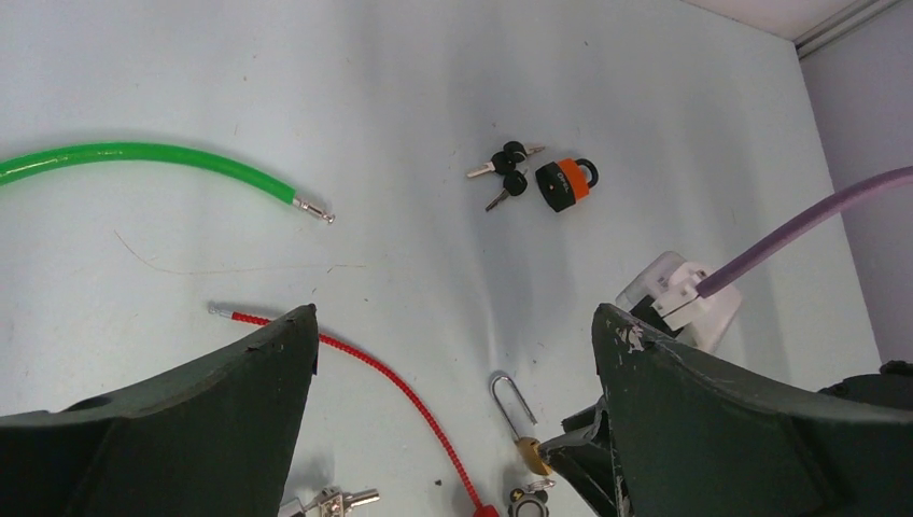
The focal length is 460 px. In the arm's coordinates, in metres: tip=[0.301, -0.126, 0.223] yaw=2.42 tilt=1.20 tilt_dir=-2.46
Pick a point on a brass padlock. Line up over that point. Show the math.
Brass padlock: pixel (528, 444)
Where the gripper would land: (339, 364)
Offset right in the picture ~ 0.147 m
Offset up in the picture ~ -0.058 m
Picture right, in the arm's axes = (cos(yaw), sin(yaw)) = (cos(2.42), sin(2.42)) = (-0.751, 0.661)
Picture up, in the arm's axes = (-sin(yaw), cos(yaw)) = (-0.661, -0.751)
Move = offset right * picture right + offset up * picture up = 0.147 * (-0.751, 0.661) + (-0.058) * (-0.661, -0.751) = (-0.072, 0.141) m
Target = tip + move = (0.301, -0.126) + (-0.072, 0.141) = (0.229, 0.015) m
Length of the move = sqrt((-0.072)**2 + 0.141**2) = 0.158 m
Already lined up (within 0.02 m)? 0.158 >= 0.02, so no
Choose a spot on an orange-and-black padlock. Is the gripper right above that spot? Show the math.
Orange-and-black padlock: pixel (565, 185)
Where the gripper would land: (339, 364)
Offset right in the picture ~ 0.193 m
Offset up in the picture ~ 0.168 m
Picture right, in the arm's axes = (cos(yaw), sin(yaw)) = (cos(2.42), sin(2.42)) = (-0.751, 0.661)
Picture up, in the arm's axes = (-sin(yaw), cos(yaw)) = (-0.661, -0.751)
Move = offset right * picture right + offset up * picture up = 0.193 * (-0.751, 0.661) + 0.168 * (-0.661, -0.751) = (-0.256, 0.001) m
Target = tip + move = (0.301, -0.126) + (-0.256, 0.001) = (0.045, -0.125) m
Length of the move = sqrt((-0.256)**2 + 0.001**2) = 0.256 m
Lined up (within 0.02 m)? 0.256 >= 0.02, so no
